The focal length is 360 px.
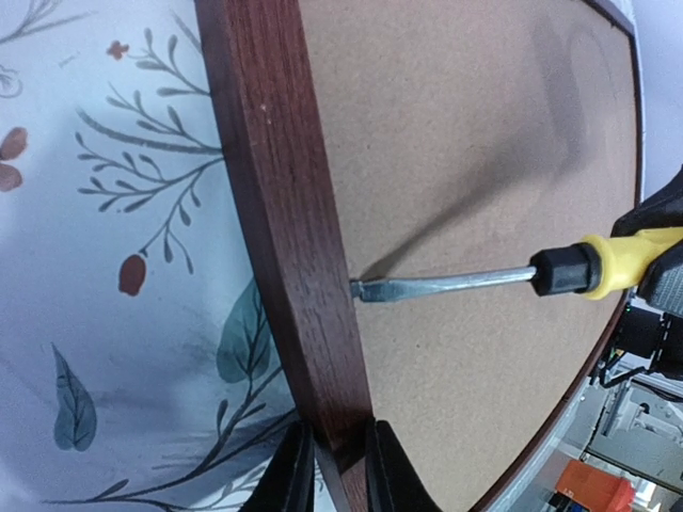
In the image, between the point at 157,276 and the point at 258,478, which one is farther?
the point at 258,478

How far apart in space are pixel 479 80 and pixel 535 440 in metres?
0.258

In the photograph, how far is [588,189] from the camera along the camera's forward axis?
186 millimetres

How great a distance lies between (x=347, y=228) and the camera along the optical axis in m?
0.085

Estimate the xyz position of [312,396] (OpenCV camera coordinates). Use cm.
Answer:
(-0.6, 3.3, 7.9)

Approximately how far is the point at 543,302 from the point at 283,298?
0.509 feet

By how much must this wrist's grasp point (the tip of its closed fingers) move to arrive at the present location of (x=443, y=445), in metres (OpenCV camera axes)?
(0.045, 0.032, 0.044)

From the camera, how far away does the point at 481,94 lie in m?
0.106

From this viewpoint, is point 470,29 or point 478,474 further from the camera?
point 478,474

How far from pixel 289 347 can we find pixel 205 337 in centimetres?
1.9

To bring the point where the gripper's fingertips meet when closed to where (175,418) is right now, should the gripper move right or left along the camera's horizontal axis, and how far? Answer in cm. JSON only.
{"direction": "left", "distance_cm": 3.9}

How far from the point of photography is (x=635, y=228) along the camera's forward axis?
95 millimetres

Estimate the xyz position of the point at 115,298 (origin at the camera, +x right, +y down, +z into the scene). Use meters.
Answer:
(-0.044, 0.009, 0.062)

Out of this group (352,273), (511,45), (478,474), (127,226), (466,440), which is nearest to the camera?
(127,226)

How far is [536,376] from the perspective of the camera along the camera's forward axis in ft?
0.618

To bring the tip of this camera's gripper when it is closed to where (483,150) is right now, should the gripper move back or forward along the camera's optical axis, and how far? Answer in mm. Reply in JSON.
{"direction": "forward", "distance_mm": 18}

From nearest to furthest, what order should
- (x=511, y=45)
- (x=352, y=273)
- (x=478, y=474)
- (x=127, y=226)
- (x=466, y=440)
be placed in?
(x=127, y=226)
(x=352, y=273)
(x=511, y=45)
(x=466, y=440)
(x=478, y=474)

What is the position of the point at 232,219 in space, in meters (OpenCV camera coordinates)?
(-0.022, -0.007, 0.074)

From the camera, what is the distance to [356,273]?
9.0 centimetres

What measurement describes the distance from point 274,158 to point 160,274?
0.033 metres

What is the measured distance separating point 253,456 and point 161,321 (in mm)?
49

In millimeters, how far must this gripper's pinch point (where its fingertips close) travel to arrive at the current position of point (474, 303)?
67

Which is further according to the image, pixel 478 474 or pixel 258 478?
pixel 478 474

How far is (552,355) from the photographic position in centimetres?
20.0

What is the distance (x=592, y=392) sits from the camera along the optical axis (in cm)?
41.0

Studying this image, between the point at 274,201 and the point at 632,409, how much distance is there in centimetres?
147.3

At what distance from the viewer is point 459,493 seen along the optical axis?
0.548 feet
